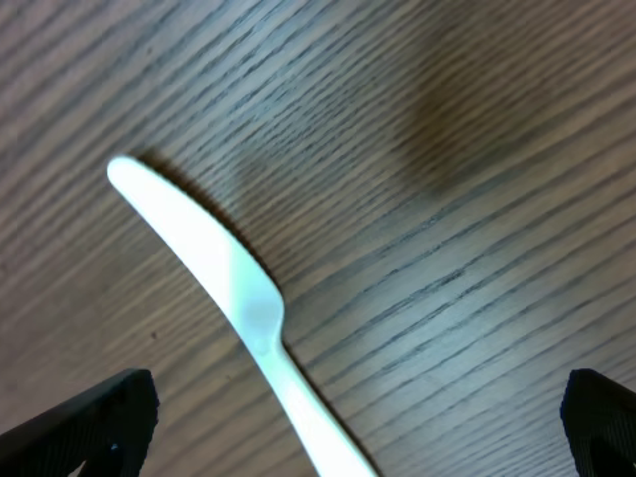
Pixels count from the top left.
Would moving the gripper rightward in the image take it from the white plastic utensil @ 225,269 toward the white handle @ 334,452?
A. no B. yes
B. yes
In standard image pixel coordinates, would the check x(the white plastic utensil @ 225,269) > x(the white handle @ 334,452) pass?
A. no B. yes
A. no
